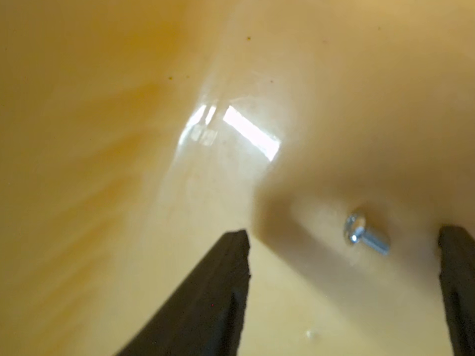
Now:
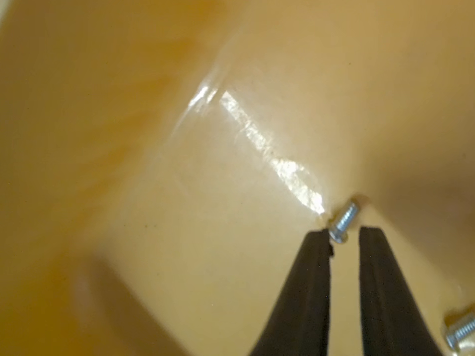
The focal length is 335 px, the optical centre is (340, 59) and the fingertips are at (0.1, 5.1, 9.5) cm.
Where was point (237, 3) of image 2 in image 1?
[168, 119]
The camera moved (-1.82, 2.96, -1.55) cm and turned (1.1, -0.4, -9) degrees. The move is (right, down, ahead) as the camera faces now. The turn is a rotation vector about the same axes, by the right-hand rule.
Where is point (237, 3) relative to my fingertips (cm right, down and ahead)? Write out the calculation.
Match in image 1: (168, 119)
Lens distortion: small
Corrected for the turn = (168, 119) rotated by (-1.1, 0.4, 9) degrees = (163, 98)
Shift in y = 98 - 3 = 95 px
Pixels from centre = 98 - 59 = 39 px
Depth = (focal length × move down - pixels from centre × move ahead) / shift = (335 × 2.96 - 39 × (-1.55)) / 95 = (991.6 - (-60.45)) / 95 = 1052.05 / 95 = 11.1 cm
Right of the camera ≈ -3.4 cm
Down from the camera ≈ -1.7 cm
From the fingertips = (right, down, depth) - fingertips = (-3.4, -1.7, 11.1) - (0.1, 5.1, 9.5) = (-3.5, -6.8, 1.6) cm
Between the fingers? no
